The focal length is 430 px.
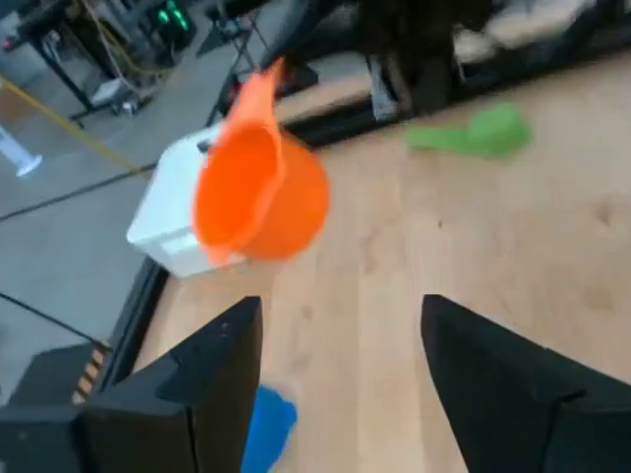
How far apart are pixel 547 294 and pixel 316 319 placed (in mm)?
191

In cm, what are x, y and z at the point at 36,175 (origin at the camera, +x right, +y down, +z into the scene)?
(-250.4, -54.9, 373.3)

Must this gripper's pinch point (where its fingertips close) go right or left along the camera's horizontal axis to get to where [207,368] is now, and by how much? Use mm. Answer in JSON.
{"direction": "left", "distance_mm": 25}

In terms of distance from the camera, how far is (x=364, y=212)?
462 mm

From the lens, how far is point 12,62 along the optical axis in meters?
4.94

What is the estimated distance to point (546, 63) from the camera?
0.48m

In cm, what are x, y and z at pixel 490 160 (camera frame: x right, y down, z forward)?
(17.8, -7.7, 43.7)

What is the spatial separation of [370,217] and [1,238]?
11.611ft

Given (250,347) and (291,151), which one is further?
(291,151)

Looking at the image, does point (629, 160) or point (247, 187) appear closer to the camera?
point (247, 187)

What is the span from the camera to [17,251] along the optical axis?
110.30 inches

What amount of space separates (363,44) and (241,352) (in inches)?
9.45

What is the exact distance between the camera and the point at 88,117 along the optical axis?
423.2 centimetres

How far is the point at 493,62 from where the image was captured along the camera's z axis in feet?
1.68

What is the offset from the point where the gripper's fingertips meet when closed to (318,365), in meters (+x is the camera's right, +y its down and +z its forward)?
(-0.005, 0.089, 0.250)

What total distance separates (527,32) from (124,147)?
3.28 metres

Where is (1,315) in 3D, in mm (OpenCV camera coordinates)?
(-1766, 447, 2329)

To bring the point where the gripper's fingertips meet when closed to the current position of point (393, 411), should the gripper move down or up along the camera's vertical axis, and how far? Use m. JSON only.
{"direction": "down", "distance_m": 0.107}

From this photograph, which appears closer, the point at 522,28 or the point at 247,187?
the point at 247,187

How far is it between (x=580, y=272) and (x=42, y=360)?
2.19 meters

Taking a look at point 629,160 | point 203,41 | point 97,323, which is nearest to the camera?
point 629,160

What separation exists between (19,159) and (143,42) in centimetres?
164.8

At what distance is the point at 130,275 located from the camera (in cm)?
206.0

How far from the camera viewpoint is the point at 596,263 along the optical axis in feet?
1.05

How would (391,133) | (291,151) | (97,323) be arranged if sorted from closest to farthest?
(291,151)
(391,133)
(97,323)

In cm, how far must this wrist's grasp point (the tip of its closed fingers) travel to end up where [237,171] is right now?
17.6

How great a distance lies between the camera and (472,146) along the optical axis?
0.45 meters
